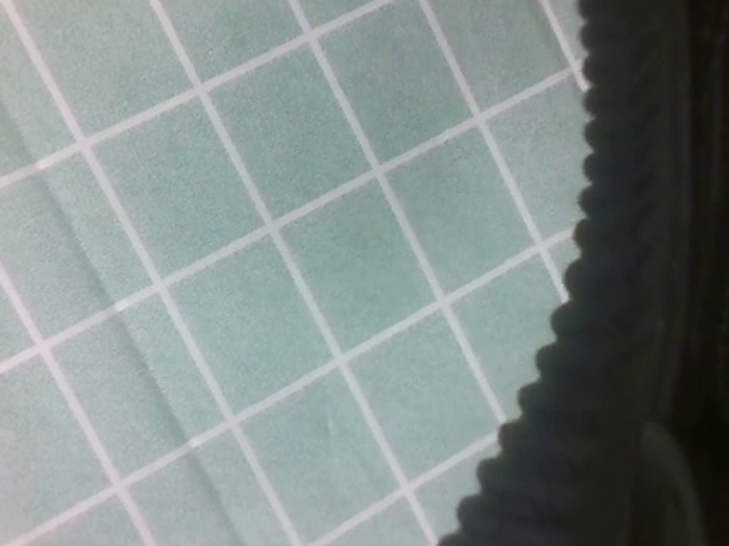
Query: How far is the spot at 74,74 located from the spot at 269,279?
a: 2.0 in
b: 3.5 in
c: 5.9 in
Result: b
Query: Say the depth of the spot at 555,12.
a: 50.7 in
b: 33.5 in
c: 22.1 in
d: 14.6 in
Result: d
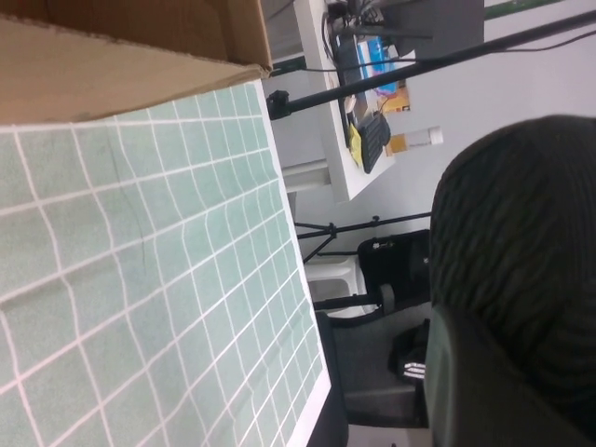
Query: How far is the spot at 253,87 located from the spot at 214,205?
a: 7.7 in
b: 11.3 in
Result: a
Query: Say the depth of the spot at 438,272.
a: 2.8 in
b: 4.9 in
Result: b
